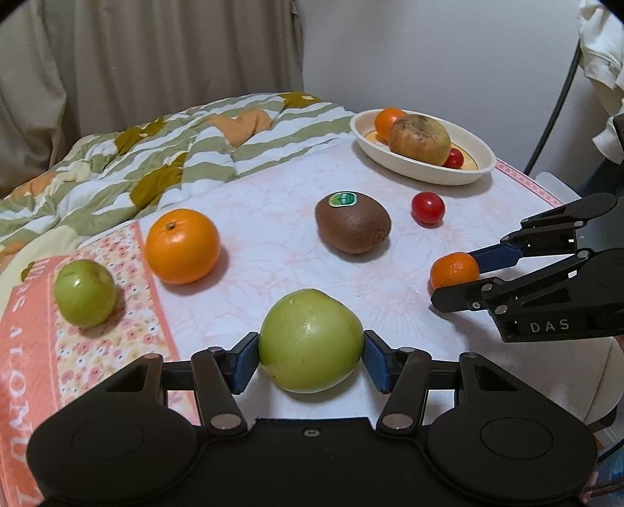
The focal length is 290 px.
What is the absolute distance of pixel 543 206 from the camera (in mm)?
295

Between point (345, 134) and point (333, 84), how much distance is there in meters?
0.516

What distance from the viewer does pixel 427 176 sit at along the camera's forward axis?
28.8 cm

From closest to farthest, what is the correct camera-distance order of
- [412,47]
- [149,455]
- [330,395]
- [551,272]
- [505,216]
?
[149,455] → [551,272] → [330,395] → [505,216] → [412,47]

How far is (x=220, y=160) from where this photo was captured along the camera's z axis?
25.40 inches

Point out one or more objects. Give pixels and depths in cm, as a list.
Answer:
- large green apple (311, 338): 12.6 cm

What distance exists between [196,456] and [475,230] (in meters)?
0.295

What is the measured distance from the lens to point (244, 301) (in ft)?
0.665

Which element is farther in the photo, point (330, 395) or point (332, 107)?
point (332, 107)

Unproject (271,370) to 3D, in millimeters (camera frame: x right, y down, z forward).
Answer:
(-20, 47, 133)

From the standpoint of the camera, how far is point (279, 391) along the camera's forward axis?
16.1 centimetres

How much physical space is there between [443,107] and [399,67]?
222mm

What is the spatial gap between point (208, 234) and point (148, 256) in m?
0.047

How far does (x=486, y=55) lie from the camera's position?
21.40 inches

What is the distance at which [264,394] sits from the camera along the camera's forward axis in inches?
6.26

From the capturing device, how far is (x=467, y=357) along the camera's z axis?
92mm

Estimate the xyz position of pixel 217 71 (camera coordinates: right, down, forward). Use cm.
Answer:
(-45.5, -95.9, 109.1)

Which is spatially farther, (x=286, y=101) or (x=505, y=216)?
(x=286, y=101)
